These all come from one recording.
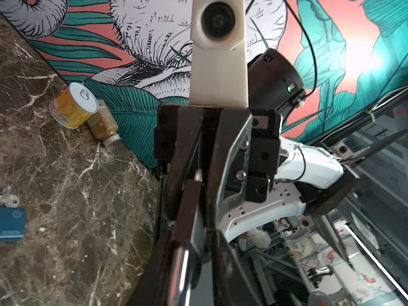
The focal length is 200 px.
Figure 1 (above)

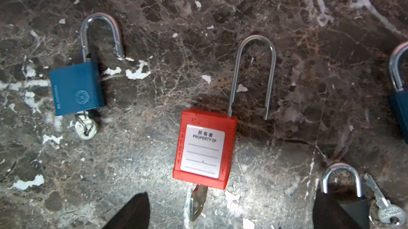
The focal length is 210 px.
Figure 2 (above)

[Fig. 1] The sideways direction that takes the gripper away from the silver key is right.
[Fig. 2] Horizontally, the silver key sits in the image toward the left.
